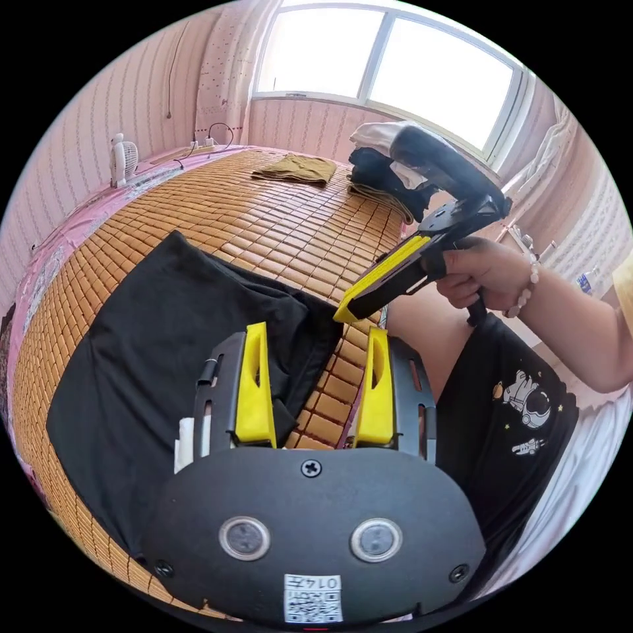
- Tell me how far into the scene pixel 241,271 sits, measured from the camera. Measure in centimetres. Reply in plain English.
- Its depth is about 25.2 cm.
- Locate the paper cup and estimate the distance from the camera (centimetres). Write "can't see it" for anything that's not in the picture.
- can't see it
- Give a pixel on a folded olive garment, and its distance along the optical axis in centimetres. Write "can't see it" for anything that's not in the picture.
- 294,169, 49.5 cm
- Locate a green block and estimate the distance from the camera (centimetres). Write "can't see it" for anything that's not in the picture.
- can't see it
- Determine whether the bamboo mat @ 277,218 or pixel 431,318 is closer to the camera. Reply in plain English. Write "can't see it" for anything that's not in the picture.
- Pixel 431,318 is closer.
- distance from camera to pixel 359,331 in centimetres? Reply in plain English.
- Somewhere near 24.7 cm.
